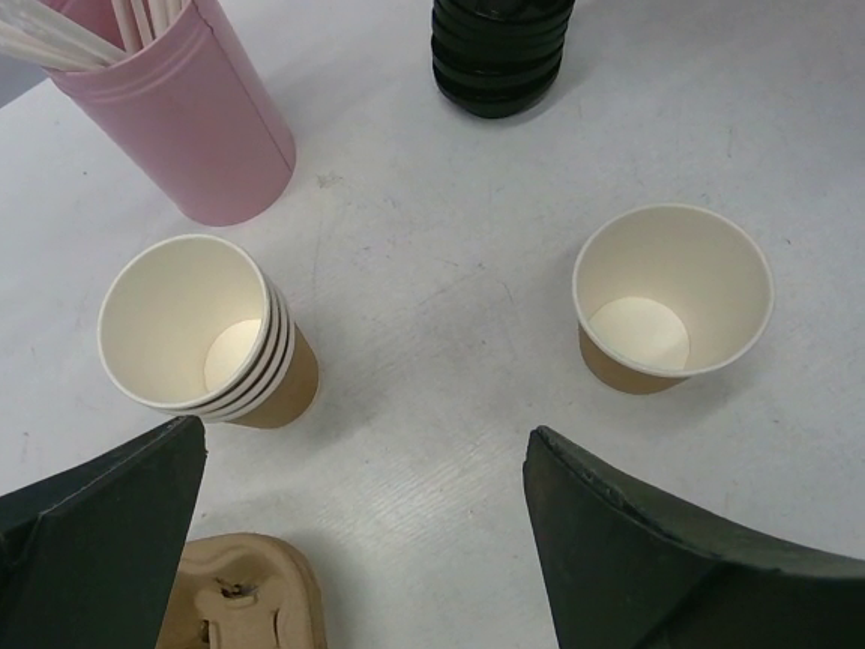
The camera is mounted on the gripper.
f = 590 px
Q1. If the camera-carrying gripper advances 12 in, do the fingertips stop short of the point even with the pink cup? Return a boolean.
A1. False

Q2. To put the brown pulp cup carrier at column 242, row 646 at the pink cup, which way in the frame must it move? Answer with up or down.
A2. Up

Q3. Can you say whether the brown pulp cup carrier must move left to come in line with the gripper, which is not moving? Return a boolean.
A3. False

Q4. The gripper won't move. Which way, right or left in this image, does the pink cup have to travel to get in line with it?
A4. Right

